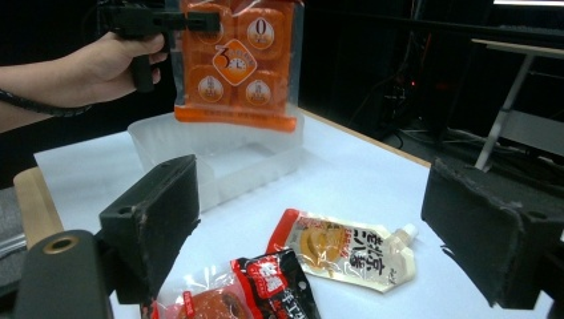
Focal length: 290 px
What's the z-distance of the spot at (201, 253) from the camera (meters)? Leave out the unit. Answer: 0.330
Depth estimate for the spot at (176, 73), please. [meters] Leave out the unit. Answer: 0.399
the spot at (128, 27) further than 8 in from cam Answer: Yes.
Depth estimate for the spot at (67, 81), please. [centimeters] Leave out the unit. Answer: 34.6
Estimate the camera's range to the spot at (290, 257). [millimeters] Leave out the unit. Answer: 308
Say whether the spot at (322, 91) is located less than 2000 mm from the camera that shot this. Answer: Yes.
